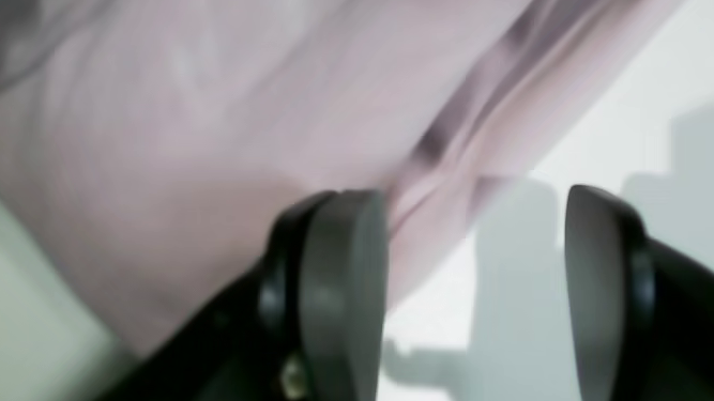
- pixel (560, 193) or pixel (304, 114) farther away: pixel (304, 114)
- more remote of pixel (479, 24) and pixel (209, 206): pixel (209, 206)
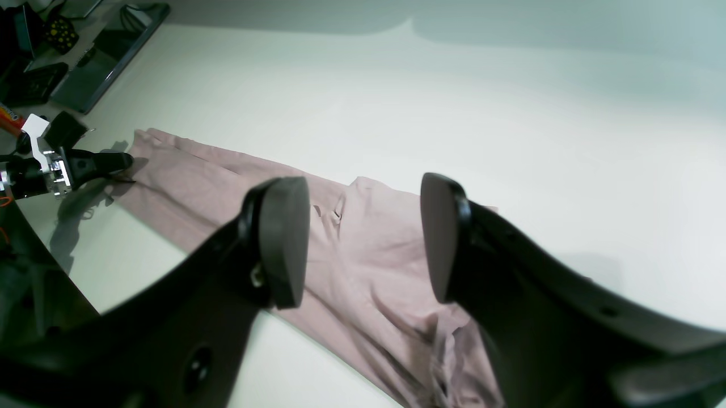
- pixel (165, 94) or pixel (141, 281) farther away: pixel (165, 94)
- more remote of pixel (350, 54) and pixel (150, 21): pixel (150, 21)
